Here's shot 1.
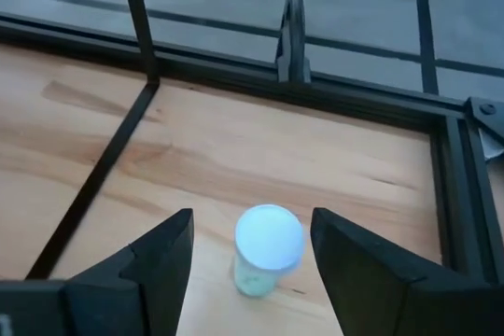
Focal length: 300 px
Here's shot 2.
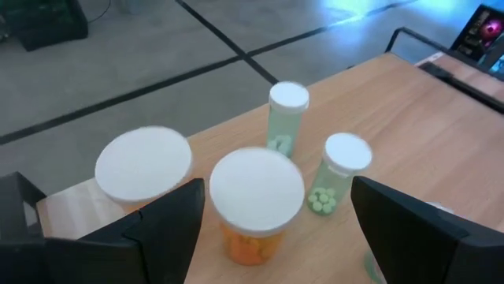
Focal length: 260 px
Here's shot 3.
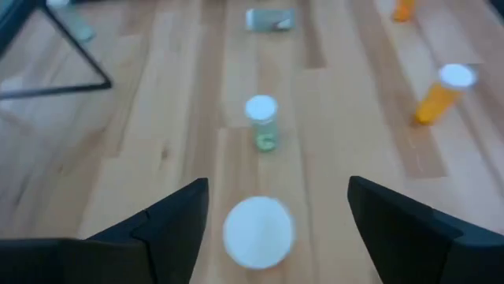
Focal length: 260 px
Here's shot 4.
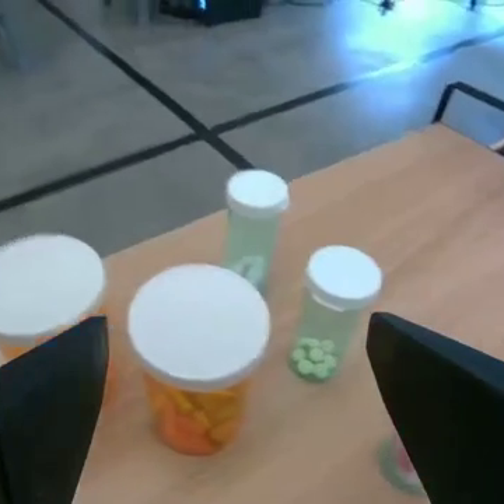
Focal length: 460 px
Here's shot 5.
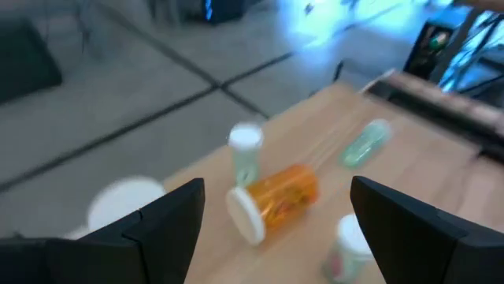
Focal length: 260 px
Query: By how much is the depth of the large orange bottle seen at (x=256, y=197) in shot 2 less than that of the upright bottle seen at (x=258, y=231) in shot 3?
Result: 5.0 cm
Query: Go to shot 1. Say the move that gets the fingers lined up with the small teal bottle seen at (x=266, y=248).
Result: 0.5 cm to the right / 1.2 cm down
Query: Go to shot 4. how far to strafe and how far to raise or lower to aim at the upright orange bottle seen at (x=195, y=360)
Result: 1.1 cm to the left / 1.9 cm down
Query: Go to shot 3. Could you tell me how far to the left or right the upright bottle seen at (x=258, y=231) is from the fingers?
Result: 0.8 cm to the left
